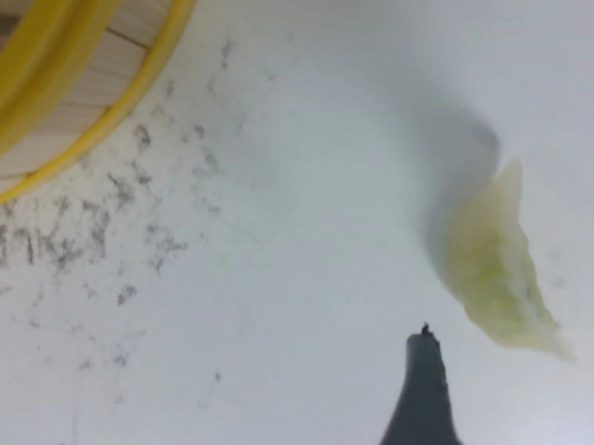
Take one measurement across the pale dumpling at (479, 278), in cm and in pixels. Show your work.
Actual size ≈ 2.5 cm
Opposite edges: (451, 287), (533, 263)
Size in pixels = sqrt((533 - 451)^2 + (287 - 263)^2) = 85 px
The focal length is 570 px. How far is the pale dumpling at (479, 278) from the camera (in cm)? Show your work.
Distance from the camera = focal length * actual size / size in pixels = 570 * 2.5 / 85 = 16.8 cm
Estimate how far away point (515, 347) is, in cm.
18.1
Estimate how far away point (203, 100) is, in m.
0.166
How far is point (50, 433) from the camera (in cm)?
17.9
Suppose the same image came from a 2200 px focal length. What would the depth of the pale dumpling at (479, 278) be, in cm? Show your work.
Distance from the camera = focal length * actual size / size in pixels = 2200 * 2.5 / 85 = 64.7 cm
